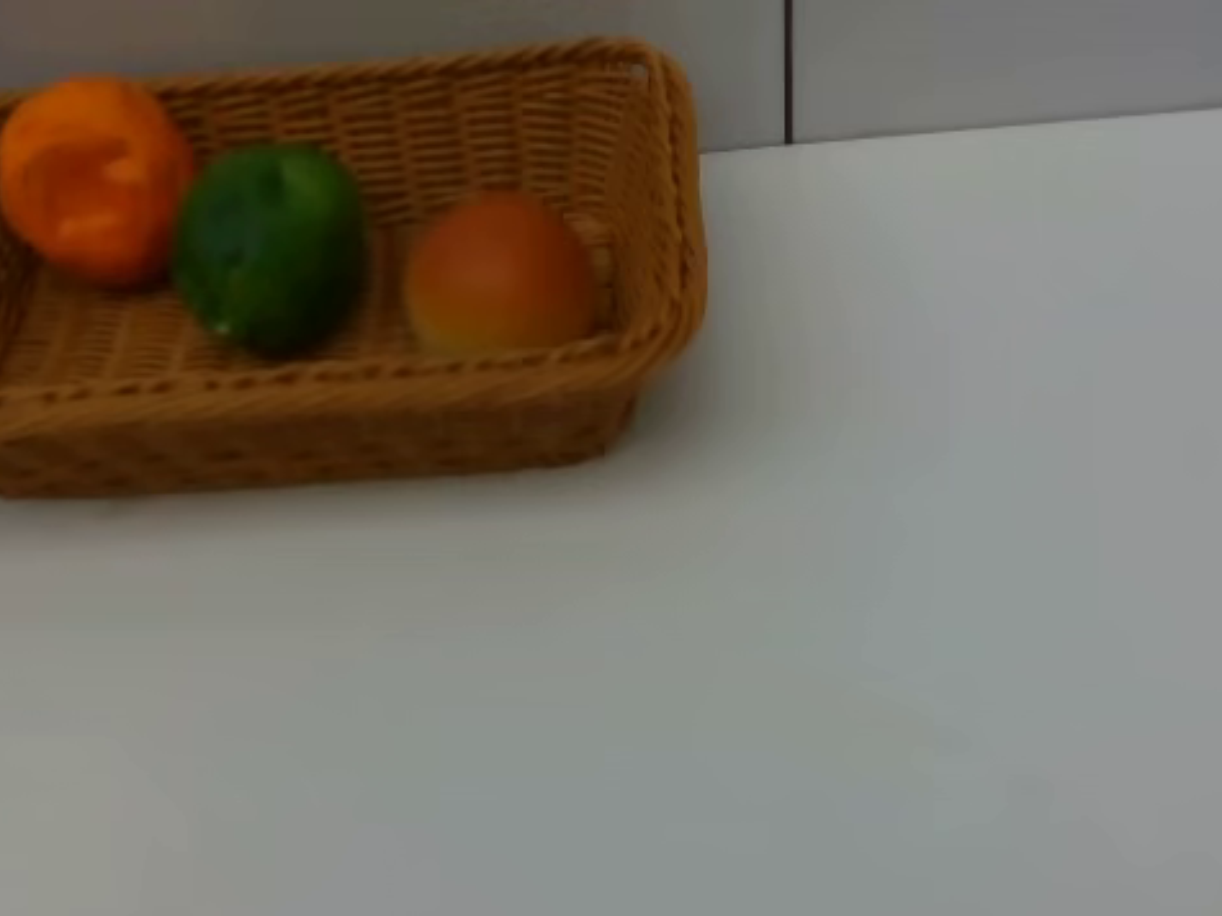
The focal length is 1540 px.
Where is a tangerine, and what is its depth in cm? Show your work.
Location: (93, 176)
Opposite edges: (60, 265), (119, 84)
Apparent size = sqrt((119 - 60)**2 + (265 - 84)**2) = 190 px
True size ~ 6.9 cm
Distance from the camera = focal length * true size / apparent size = 1540 * 6.9 / 190 = 55.9 cm
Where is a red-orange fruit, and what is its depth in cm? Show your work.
Location: (497, 274)
Opposite edges: (405, 271), (598, 271)
Apparent size = 598 - 405 = 193 px
True size ~ 6.7 cm
Distance from the camera = focal length * true size / apparent size = 1540 * 6.7 / 193 = 53.5 cm
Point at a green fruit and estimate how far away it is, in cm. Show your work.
Location: (271, 245)
Opposite edges: (175, 237), (366, 260)
Apparent size = sqrt((366 - 175)**2 + (260 - 237)**2) = 192 px
True size ~ 6.7 cm
Distance from the camera = focal length * true size / apparent size = 1540 * 6.7 / 192 = 53.7 cm
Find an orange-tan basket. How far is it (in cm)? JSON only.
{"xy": [299, 436], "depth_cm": 50.4}
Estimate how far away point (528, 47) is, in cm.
57.6
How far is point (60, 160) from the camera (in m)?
0.557
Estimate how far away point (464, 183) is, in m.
0.607
